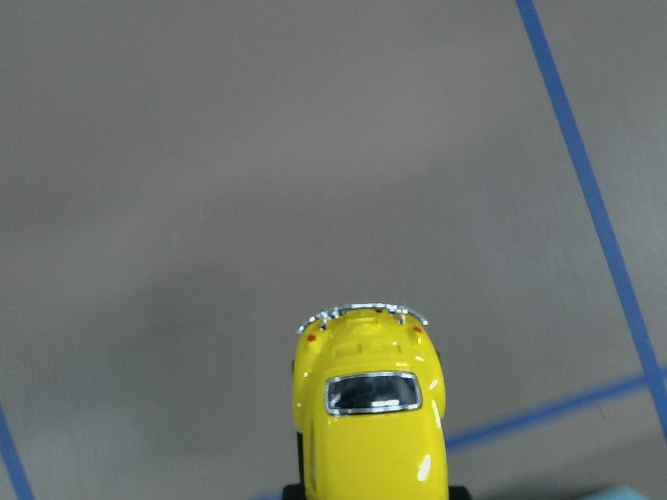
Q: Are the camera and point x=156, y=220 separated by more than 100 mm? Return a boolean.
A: True
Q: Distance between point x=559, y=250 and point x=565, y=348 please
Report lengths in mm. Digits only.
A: 66
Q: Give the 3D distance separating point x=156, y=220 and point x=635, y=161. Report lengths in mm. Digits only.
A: 318
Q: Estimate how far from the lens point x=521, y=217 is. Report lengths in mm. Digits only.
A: 318
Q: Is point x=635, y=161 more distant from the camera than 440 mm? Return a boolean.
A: False
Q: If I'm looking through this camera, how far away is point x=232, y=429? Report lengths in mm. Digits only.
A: 318
